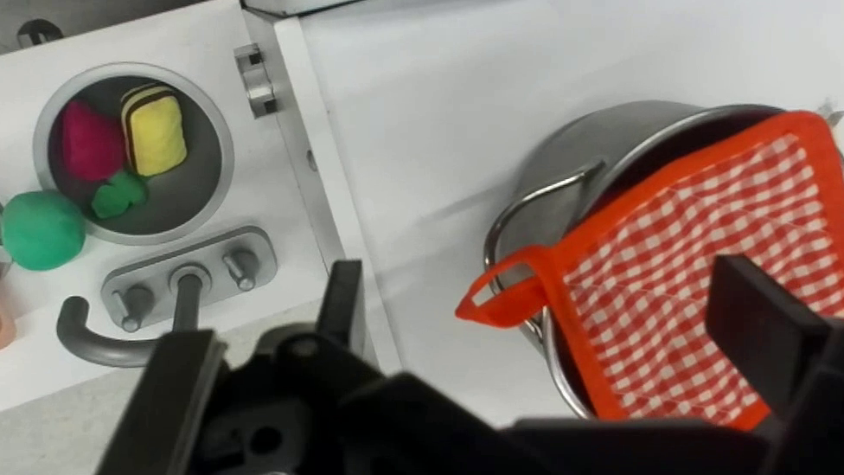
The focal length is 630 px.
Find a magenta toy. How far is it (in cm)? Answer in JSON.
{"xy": [89, 146], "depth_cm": 56.0}
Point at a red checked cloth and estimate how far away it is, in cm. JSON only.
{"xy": [651, 293], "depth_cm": 20.5}
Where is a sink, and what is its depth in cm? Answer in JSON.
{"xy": [197, 193], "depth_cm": 60.7}
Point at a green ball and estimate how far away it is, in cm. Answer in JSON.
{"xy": [41, 230], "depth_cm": 51.8}
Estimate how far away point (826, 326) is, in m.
0.117
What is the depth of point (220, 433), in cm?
9.7
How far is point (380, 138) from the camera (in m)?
0.223
